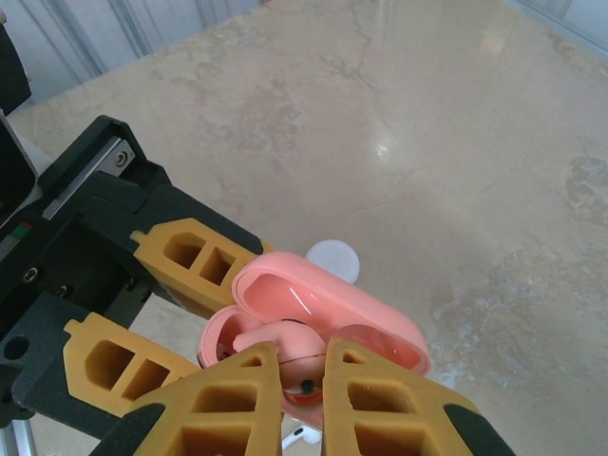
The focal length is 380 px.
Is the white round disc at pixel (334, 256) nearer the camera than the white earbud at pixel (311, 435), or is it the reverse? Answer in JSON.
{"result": "white earbud"}

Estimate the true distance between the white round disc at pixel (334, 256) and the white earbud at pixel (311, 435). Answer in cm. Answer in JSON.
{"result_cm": 14.1}

